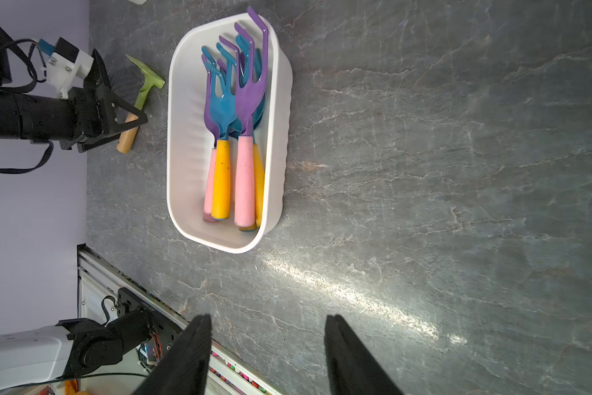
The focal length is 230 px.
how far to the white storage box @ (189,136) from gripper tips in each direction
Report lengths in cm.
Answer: 11.2 centimeters to the left, 1.2 centimeters up, 27.3 centimeters forward
